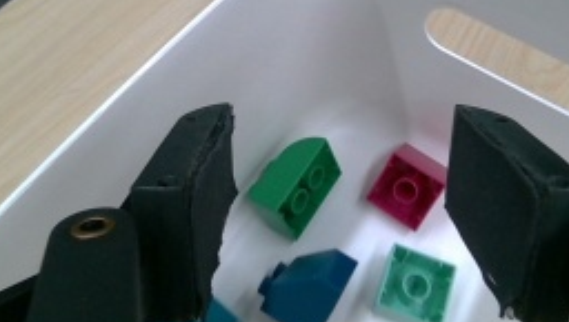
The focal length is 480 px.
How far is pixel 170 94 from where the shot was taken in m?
0.162

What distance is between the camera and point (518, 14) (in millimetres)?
173

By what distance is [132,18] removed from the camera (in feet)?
1.124

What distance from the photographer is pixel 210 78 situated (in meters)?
0.175

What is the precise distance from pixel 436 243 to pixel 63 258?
9.03 inches

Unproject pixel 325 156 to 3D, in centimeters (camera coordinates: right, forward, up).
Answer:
(2.2, 25.4, 0.3)

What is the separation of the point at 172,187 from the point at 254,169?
0.584 ft

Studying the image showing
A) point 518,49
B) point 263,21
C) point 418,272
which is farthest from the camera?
point 518,49

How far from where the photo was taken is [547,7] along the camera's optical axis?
0.537 feet

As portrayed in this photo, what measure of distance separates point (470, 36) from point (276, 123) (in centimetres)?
17.2

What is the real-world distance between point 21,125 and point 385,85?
227 mm

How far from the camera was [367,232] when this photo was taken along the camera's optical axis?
26.5 centimetres

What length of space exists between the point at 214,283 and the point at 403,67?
145mm

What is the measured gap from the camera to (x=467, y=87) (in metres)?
0.220

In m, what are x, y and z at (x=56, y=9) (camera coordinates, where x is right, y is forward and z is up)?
(-0.165, 0.348, 0.110)

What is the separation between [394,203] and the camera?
0.259 metres

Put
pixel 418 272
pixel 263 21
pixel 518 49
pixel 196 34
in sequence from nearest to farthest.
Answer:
1. pixel 196 34
2. pixel 263 21
3. pixel 418 272
4. pixel 518 49

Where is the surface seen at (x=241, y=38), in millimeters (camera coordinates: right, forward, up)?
(-16, 176, 45)

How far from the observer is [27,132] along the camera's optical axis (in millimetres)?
306

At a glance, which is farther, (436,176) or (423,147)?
(423,147)

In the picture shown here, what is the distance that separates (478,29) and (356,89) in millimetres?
134

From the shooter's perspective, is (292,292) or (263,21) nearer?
(263,21)

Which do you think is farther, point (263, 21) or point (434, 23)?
point (434, 23)
